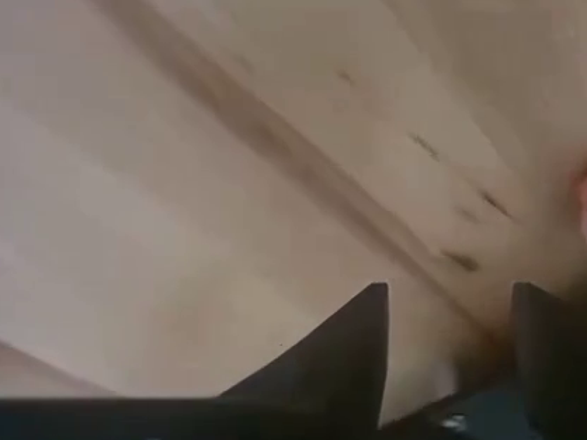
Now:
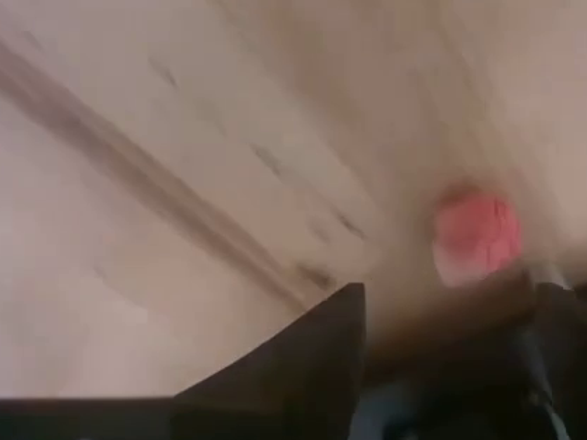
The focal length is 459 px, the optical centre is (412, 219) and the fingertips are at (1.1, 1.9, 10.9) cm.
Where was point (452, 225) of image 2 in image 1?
out of view
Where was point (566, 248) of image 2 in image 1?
out of view
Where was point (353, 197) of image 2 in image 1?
[497, 173]
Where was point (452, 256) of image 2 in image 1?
out of view
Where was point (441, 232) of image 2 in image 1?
[584, 201]
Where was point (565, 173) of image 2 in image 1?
out of view
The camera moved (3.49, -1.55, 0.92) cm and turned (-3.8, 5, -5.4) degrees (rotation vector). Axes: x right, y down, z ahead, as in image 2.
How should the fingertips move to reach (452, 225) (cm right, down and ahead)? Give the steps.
Same point in image 1: out of view, so can't triangulate
Depth by eye: about 14.5 cm
Right of the camera = (x - centre x) * depth / focal length = (452 - 412) * 14.5 / 459 = 1.3 cm
Down from the camera = (y - centre y) * depth / focal length = (225 - 219) * 14.5 / 459 = 0.2 cm
Offset = (right, down, depth) - fingertips = (1.3, 0.2, 14.5) - (1.1, 1.9, 10.9) = (0.2, -1.7, 3.6) cm
Would closing now pinch that exact spot? no
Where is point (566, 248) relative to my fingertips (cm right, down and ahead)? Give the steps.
Same point in image 1: out of view, so can't triangulate
Depth by eye: about 16.4 cm
Right of the camera = (x - centre x) * depth / focal length = (566 - 412) * 16.4 / 459 = 5.5 cm
Down from the camera = (y - centre y) * depth / focal length = (248 - 219) * 16.4 / 459 = 1.0 cm
Offset = (right, down, depth) - fingertips = (5.5, 1.0, 16.4) - (1.1, 1.9, 10.9) = (4.4, -0.9, 5.5) cm
Would closing now pinch that exact spot? no
